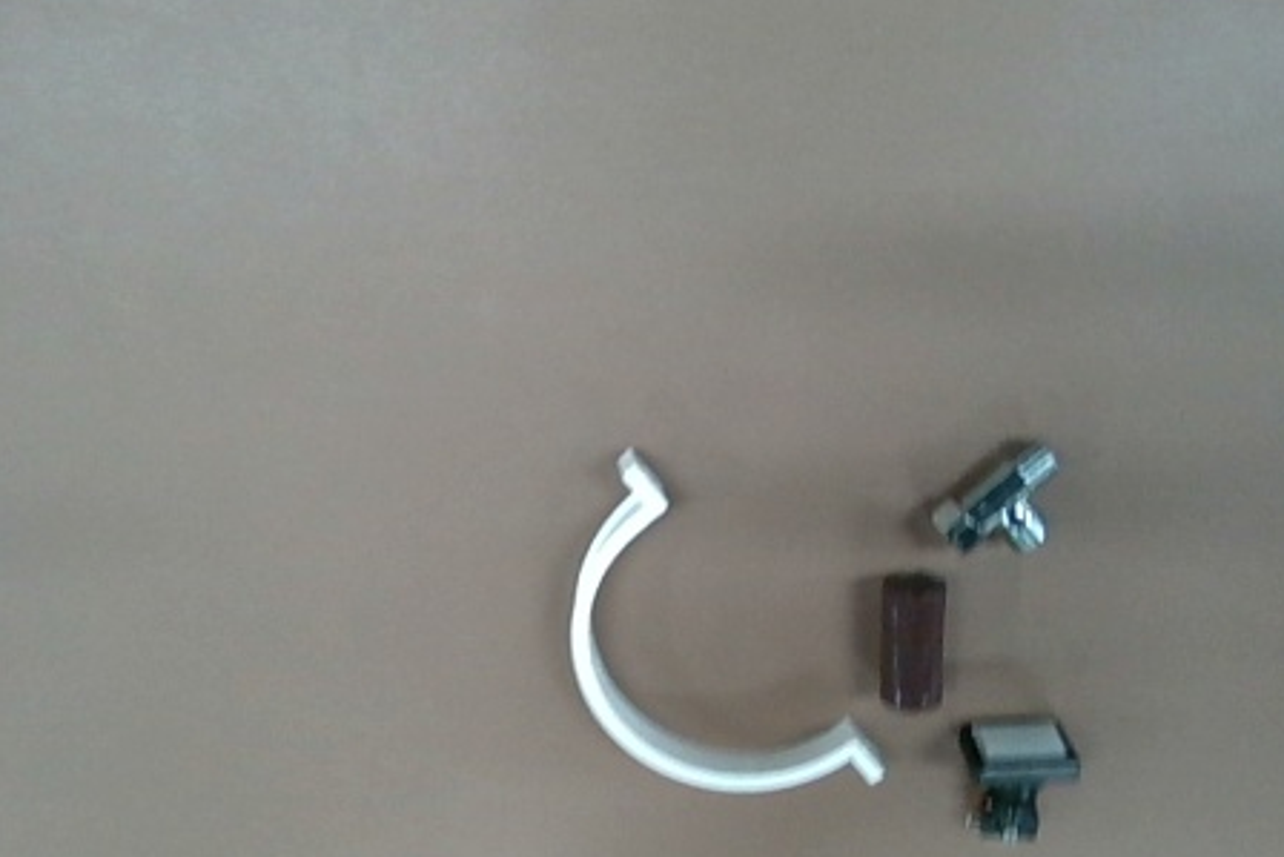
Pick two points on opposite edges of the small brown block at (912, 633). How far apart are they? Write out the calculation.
Real span: about 6.6 cm
Opposite edges: (912, 574), (912, 712)
Span in pixels = 712 - 574 = 138 px
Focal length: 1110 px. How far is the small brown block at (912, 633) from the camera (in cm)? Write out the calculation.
Depth = focal length * real span / span in pixels = 1110 * 6.6 / 138 = 53.1 cm
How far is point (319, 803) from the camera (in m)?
0.572
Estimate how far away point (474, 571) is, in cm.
52.7
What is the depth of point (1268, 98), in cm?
45.2
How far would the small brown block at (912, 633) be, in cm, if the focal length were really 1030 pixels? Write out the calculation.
Depth = focal length * real span / span in pixels = 1030 * 6.6 / 138 = 49.3 cm
